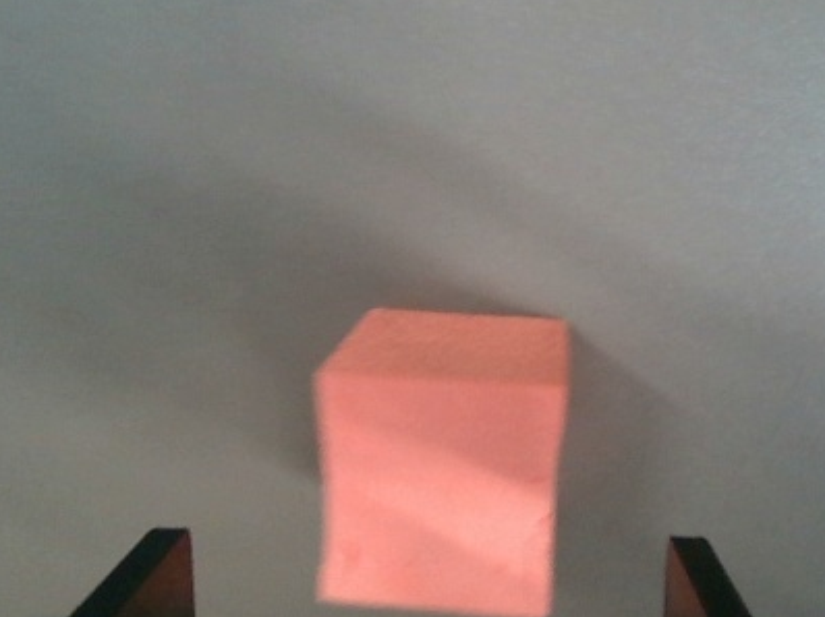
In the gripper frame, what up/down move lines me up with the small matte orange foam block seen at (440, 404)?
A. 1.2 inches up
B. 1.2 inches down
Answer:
A
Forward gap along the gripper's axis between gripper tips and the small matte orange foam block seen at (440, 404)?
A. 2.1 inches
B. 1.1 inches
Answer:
B
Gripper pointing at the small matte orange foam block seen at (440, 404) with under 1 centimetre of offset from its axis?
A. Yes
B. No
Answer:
B
